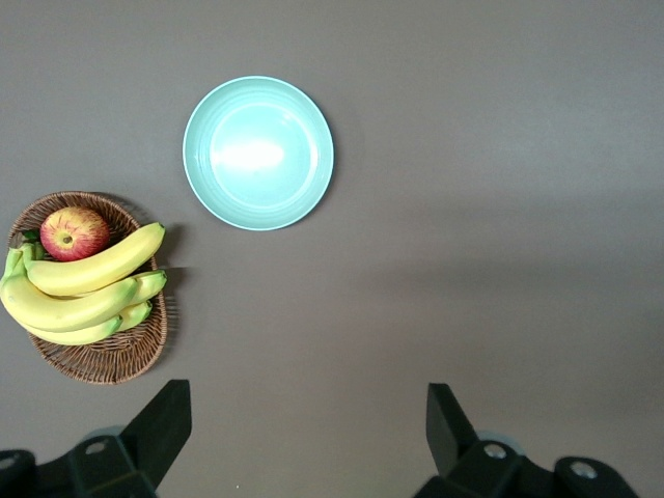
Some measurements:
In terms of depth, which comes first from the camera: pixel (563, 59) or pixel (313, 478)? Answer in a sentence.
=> Measured from the camera, the closer of pixel (563, 59) and pixel (313, 478) is pixel (563, 59).
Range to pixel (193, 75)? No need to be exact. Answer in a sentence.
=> The estimated depth of pixel (193, 75) from the camera is 53 centimetres.
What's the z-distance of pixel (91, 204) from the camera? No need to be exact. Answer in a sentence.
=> Pixel (91, 204) is at a depth of 54 centimetres.
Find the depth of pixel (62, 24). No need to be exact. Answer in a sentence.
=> The camera is separated from pixel (62, 24) by 52 centimetres.
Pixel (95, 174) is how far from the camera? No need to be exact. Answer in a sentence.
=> The estimated depth of pixel (95, 174) from the camera is 56 centimetres.
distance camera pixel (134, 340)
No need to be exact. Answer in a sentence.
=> The z-distance from the camera to pixel (134, 340) is 60 centimetres.
